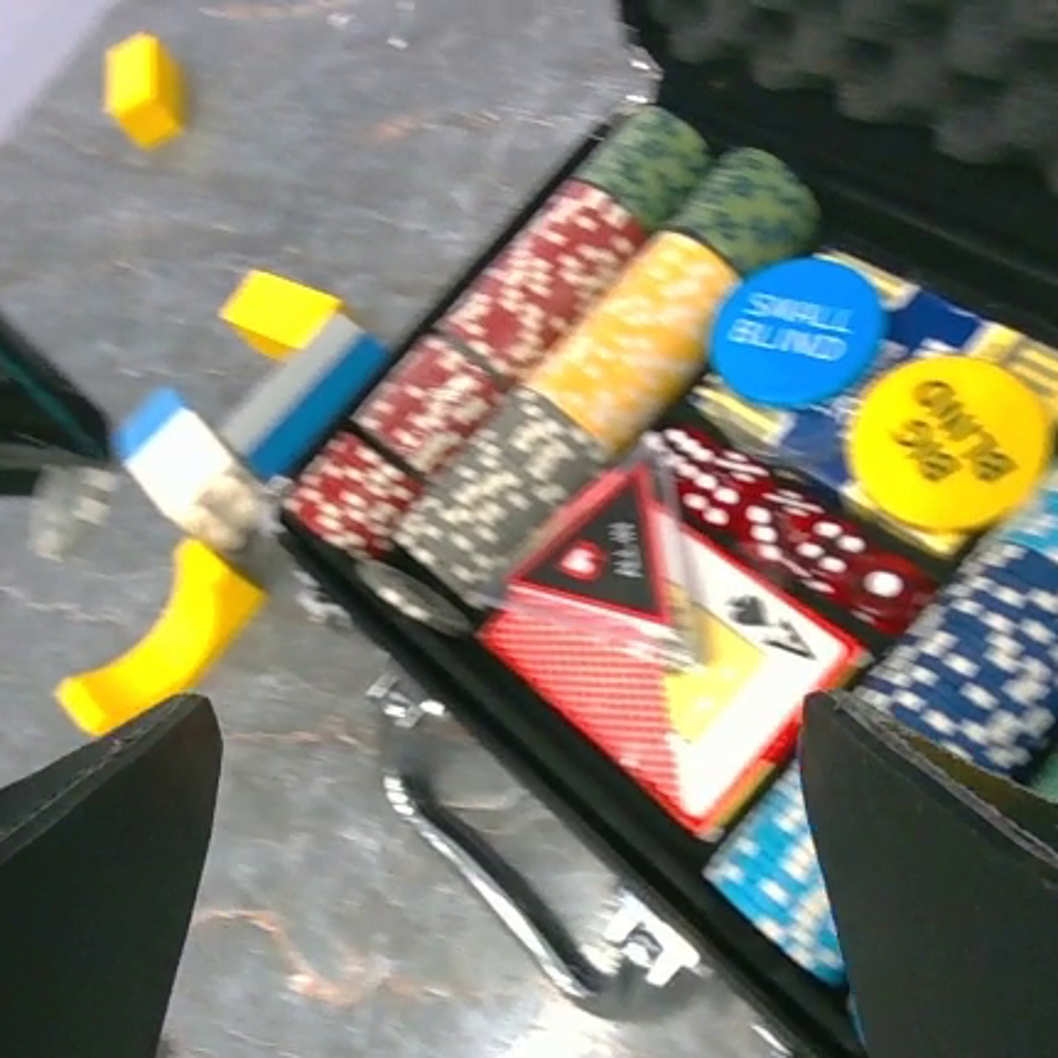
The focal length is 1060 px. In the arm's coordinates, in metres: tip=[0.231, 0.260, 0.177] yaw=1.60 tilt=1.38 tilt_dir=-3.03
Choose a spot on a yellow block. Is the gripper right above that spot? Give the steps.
Yellow block: at (214, 600)
Going straight down, the gripper lands at: (715, 884)
Gap right in the image ≈ -0.176 m
Gap up in the image ≈ 0.119 m
Image right, in the arm's axes = (cos(yaw), sin(yaw)) = (cos(1.60), sin(1.60)) = (-0.029, 1.000)
Image up, in the arm's axes = (-sin(yaw), cos(yaw)) = (-1.000, -0.029)
Move = gap right × image right + gap up × image up = -0.176 × (-0.029, 1.000) + 0.119 × (-1.000, -0.029) = (-0.114, -0.179) m
Target = tip + move = (0.231, 0.260) + (-0.114, -0.179) = (0.117, 0.081) m
Distance to move = √((-0.114)² + (-0.179)²) = 0.212 m
Lined up (within 0.02 m)? 0.212 ≥ 0.02, so no
